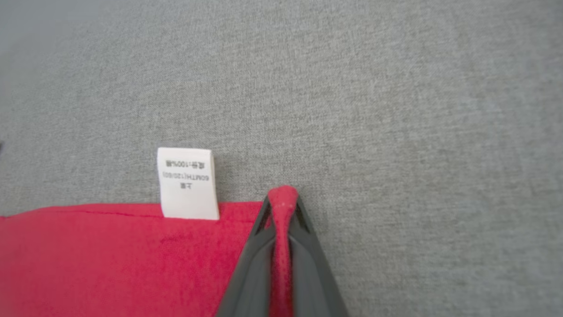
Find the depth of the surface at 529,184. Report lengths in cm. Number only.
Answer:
7.6
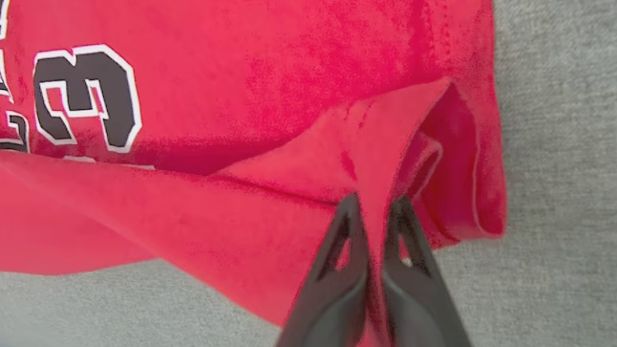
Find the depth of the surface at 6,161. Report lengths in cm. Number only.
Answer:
23.1
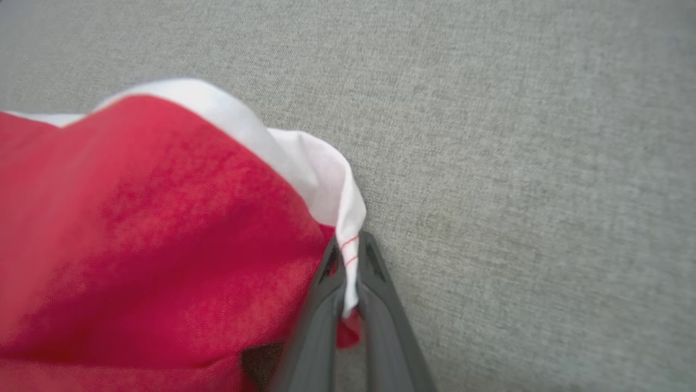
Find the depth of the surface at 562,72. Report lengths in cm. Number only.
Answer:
9.3
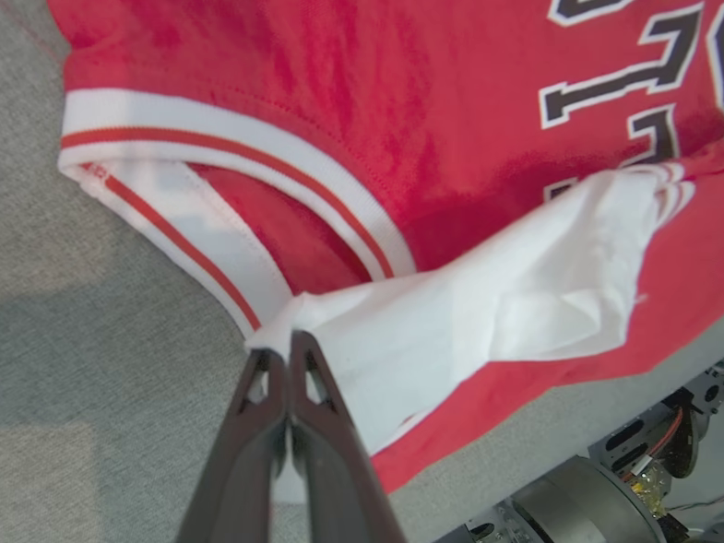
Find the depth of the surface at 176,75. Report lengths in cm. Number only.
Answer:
12.7
